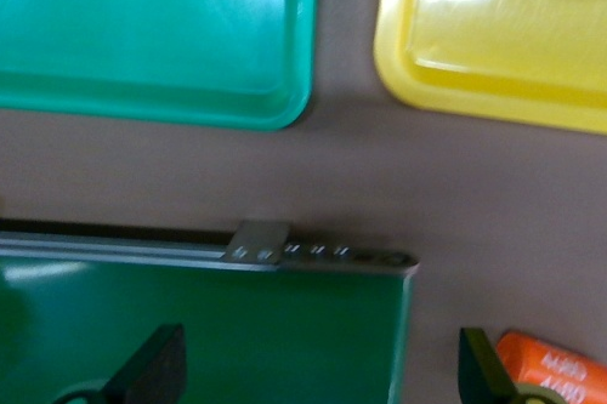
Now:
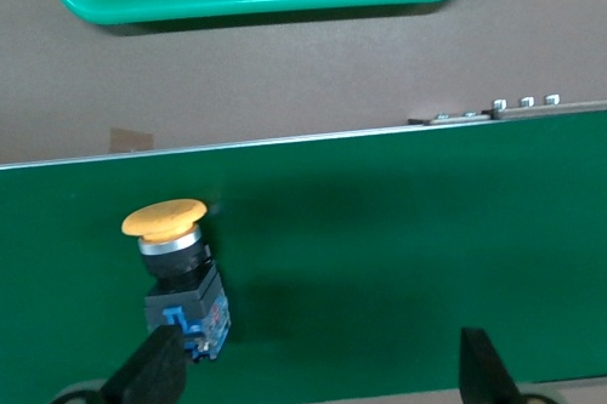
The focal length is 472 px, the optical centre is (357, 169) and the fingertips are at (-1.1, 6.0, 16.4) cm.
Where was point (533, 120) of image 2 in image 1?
[315, 274]
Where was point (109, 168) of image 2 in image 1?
out of view
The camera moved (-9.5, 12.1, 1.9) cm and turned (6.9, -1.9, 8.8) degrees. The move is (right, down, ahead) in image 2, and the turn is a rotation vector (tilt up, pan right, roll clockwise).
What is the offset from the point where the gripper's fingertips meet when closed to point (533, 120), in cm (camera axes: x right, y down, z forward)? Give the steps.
In image 1: (315, 274)
Lens distortion: small
With the camera's turn undone = (315, 274) rotated by (-6.9, 1.9, -8.8) degrees = (351, 339)
Parallax in y = 339 − 120 = 219 px
Pixels from centre = 339 − 169 = 170 px
Depth = (focal length × move down − pixels from centre × move ahead) ÷ parallax = (472 × 12.1 − 170 × 1.9) ÷ 219 = (5711.2 − 323) ÷ 219 = 5388.2 ÷ 219 = 24.6 cm
Right of the camera = (x − centre x) × depth ÷ focal length = (533 − 357) × 24.6 ÷ 472 = 9.2 cm
Down from the camera = (y − centre y) × depth ÷ focal length = (120 − 169) × 24.6 ÷ 472 = -2.6 cm
Offset = (right, down, depth) − fingertips = (9.2, -2.6, 24.6) − (-1.1, 6.0, 16.4) = (10.3, -8.6, 8.2) cm
If I closed now, would that point be between the fingertips? no
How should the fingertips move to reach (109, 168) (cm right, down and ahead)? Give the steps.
In image 1: out of view, so can't triangulate
Depth ≈ 24.4 cm
Right of the camera = (x − centre x) × depth ÷ focal length = (109 − 357) × 24.4 ÷ 472 = -12.8 cm
Down from the camera = (y − centre y) × depth ÷ focal length = (168 − 169) × 24.4 ÷ 472 = -0.1 cm
Offset = (right, down, depth) − fingertips = (-12.8, -0.1, 24.4) − (-1.1, 6.0, 16.4) = (-11.7, -6.1, 8.0) cm
If I closed now, would that point be between the fingertips? no
